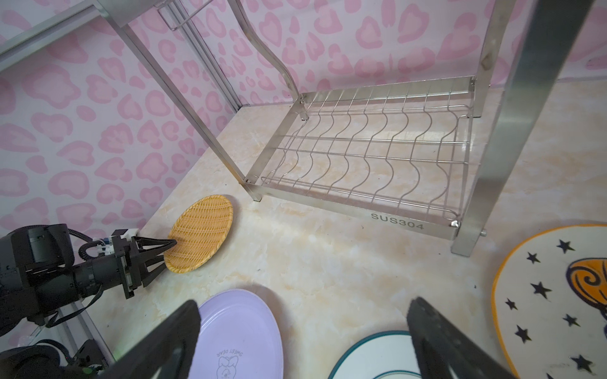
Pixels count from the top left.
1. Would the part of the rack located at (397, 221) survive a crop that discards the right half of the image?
No
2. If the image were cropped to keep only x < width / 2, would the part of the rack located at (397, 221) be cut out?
Yes
